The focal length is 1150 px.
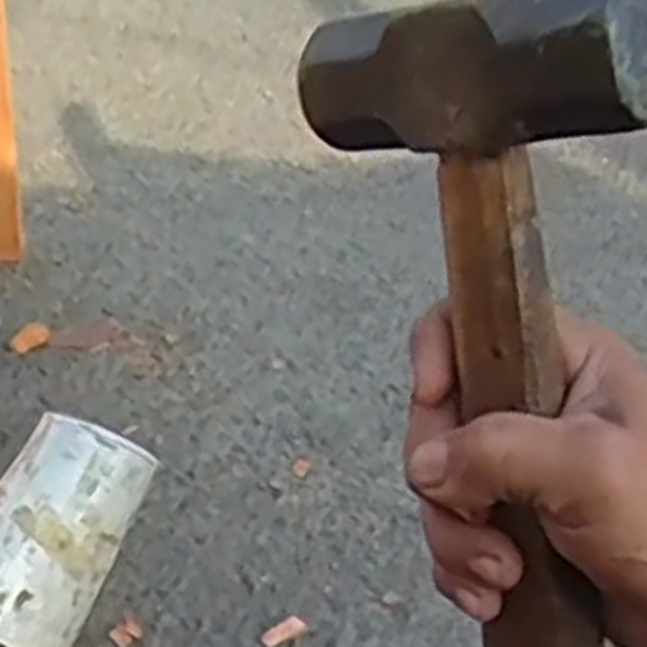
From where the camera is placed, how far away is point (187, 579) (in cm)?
109.4

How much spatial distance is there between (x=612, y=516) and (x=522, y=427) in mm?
35

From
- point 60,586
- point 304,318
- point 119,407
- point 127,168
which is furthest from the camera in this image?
point 127,168

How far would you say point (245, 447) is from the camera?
128.5cm

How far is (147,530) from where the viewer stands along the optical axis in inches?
44.68

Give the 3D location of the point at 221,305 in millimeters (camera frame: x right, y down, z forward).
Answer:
(-136, -23, 1549)

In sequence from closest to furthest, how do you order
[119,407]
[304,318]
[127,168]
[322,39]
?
[322,39]
[119,407]
[304,318]
[127,168]

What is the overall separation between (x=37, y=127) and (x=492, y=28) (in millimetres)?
1911

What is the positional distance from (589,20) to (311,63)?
0.090 metres

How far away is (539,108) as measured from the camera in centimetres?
29.4

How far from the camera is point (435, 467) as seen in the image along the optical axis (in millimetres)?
335

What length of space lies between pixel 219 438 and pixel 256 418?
6.1 cm

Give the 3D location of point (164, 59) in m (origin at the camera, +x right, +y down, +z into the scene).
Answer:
(-0.344, -0.571, 2.555)

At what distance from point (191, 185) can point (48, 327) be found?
52.5cm

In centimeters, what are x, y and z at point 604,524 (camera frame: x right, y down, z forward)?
(7.8, 5.6, 31.2)

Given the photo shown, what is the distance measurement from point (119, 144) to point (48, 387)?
33.45 inches

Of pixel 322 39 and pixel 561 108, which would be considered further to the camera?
pixel 322 39

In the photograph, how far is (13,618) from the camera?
267 mm

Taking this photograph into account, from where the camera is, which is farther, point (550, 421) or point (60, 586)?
point (550, 421)

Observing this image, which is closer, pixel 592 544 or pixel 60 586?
pixel 60 586

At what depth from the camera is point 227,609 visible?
3.508 ft

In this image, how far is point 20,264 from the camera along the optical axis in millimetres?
1598

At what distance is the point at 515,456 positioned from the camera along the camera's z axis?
315 millimetres
